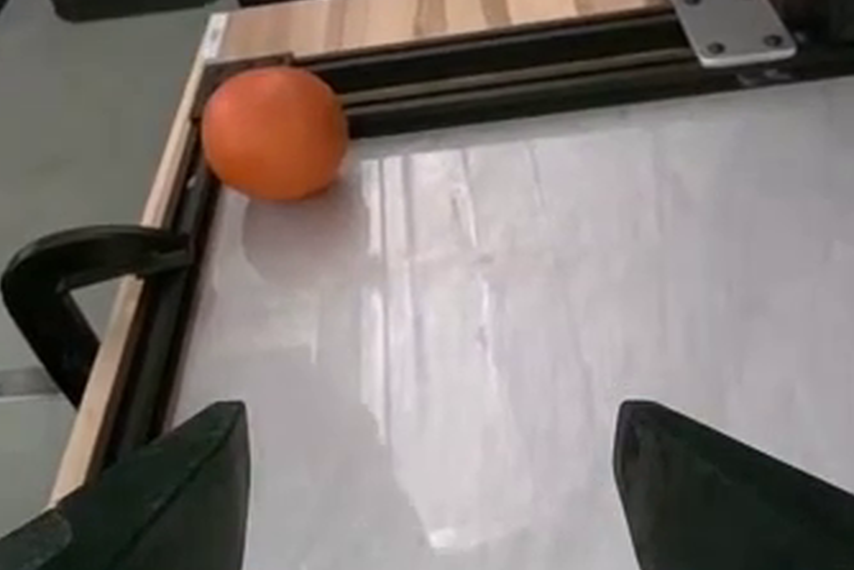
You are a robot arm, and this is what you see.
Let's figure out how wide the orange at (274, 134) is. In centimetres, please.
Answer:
Around 7.8 cm.
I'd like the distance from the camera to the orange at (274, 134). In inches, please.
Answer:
Around 16.7 in.
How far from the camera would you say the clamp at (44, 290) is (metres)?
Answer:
Around 0.420 m.
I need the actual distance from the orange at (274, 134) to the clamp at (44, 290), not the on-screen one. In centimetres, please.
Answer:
Around 14.1 cm.
